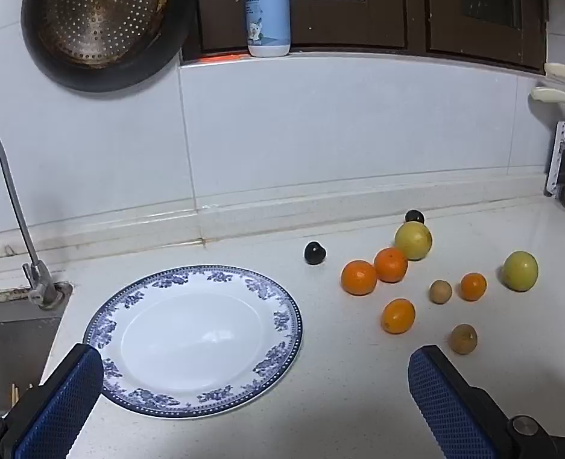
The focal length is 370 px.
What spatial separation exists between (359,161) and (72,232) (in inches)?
17.31

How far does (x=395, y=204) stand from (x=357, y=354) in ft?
1.047

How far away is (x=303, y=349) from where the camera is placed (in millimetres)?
334

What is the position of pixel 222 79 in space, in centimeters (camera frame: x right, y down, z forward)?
(-7.6, -19.5, 44.9)

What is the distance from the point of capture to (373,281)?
1.305 ft

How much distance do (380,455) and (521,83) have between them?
66.4 cm

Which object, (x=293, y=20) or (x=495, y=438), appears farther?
(x=293, y=20)

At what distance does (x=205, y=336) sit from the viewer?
347mm

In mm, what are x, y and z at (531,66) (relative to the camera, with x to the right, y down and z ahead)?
(548, -356, 618)

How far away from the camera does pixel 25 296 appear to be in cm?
42.2

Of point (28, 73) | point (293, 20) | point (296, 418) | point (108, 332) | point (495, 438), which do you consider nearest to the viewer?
point (495, 438)

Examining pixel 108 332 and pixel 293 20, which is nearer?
pixel 108 332

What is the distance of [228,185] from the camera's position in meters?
0.517

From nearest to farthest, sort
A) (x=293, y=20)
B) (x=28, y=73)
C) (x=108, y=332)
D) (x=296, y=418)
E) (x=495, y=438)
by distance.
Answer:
(x=495, y=438) → (x=296, y=418) → (x=108, y=332) → (x=28, y=73) → (x=293, y=20)

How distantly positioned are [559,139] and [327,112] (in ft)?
1.687

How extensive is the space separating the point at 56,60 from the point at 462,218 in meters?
0.638

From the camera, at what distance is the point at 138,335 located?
0.343 metres

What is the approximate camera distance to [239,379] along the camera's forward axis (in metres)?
0.292

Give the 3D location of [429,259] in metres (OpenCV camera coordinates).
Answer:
(0.195, 0.039, 0.464)

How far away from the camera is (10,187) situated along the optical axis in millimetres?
345

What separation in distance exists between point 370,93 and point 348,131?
6.6 centimetres

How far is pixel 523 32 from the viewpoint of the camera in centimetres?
57.6
